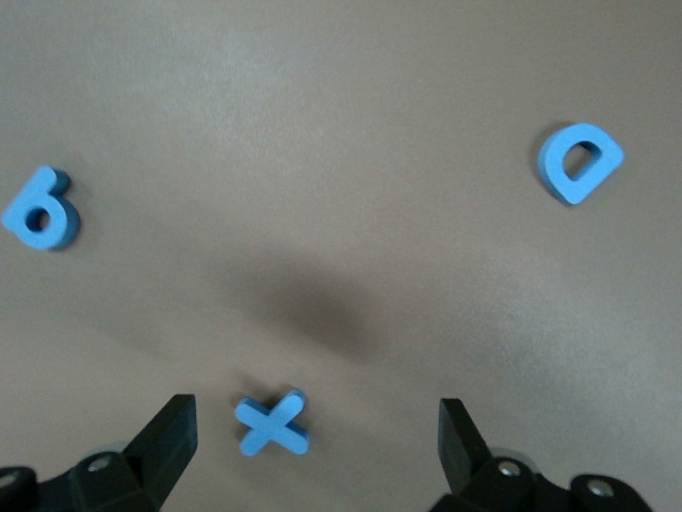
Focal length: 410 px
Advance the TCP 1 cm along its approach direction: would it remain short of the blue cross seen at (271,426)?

yep

